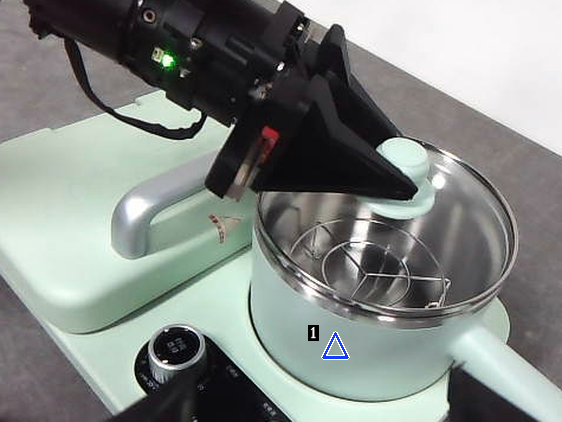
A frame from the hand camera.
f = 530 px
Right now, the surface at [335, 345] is 17.3 centimeters from the gripper tips.
